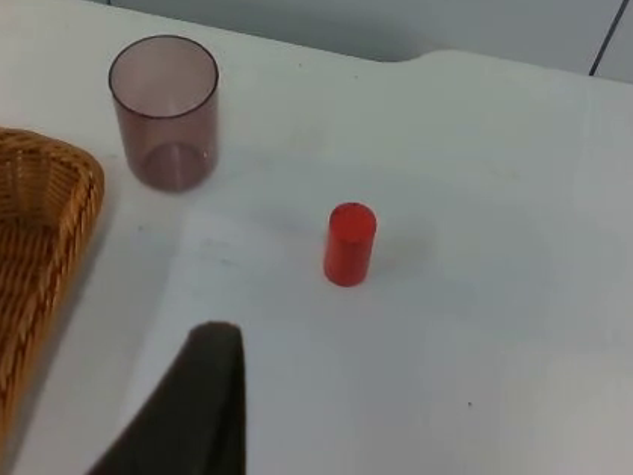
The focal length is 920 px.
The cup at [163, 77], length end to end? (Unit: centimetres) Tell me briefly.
Roughly 10.8 centimetres at its longest.

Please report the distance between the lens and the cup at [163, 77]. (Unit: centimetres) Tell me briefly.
Estimated at 62.3 centimetres.

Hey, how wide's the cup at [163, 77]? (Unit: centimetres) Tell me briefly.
Approximately 6.4 centimetres.

